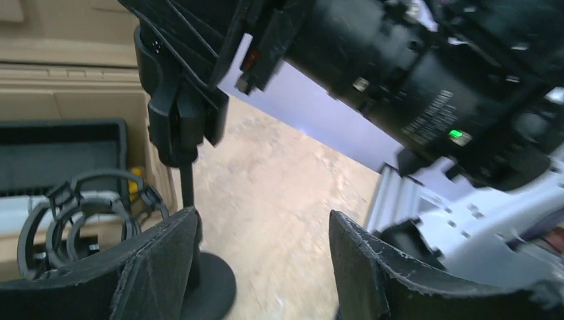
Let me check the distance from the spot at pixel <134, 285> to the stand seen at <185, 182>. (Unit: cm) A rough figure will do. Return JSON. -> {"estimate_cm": 20}
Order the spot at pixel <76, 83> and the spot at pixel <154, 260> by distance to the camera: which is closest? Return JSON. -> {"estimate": "spot at pixel <154, 260>"}
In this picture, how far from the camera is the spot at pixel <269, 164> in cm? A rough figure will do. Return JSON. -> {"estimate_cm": 62}
